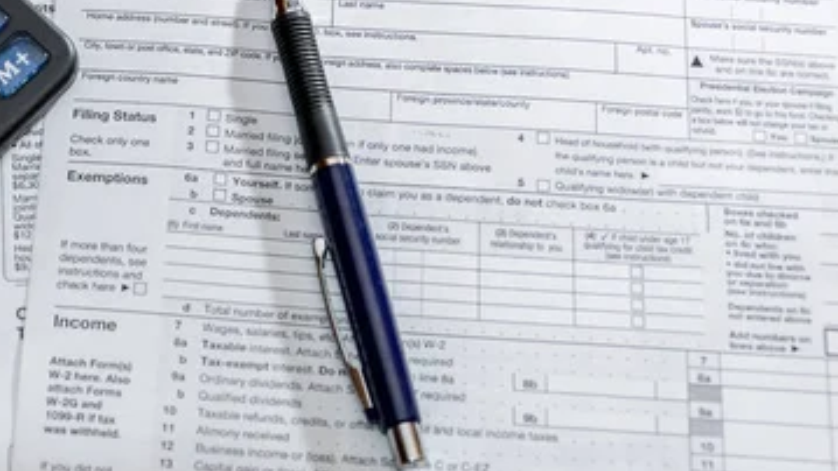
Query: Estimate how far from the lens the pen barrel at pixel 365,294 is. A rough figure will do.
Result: 22 inches
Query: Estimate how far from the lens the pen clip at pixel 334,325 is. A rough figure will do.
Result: 22 inches
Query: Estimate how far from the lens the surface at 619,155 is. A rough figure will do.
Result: 23 inches
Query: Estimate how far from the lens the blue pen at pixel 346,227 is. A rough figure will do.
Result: 22 inches
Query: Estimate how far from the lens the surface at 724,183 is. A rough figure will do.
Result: 23 inches
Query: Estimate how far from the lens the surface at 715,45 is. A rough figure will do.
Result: 23 inches
